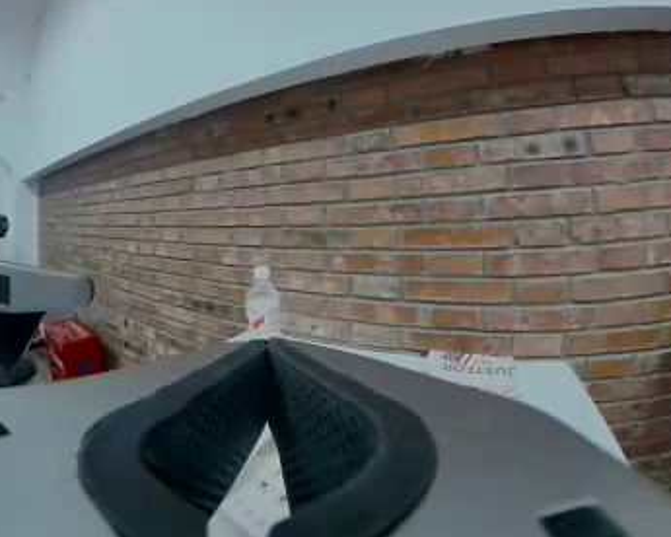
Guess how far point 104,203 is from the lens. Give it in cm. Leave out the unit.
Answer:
114.3
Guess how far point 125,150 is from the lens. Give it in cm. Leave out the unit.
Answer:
103.0
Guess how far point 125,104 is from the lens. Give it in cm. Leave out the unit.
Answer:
80.1
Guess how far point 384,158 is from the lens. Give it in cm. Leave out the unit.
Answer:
67.3
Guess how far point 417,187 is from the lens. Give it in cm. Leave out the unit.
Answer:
65.9
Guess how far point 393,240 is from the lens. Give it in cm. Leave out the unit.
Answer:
69.9
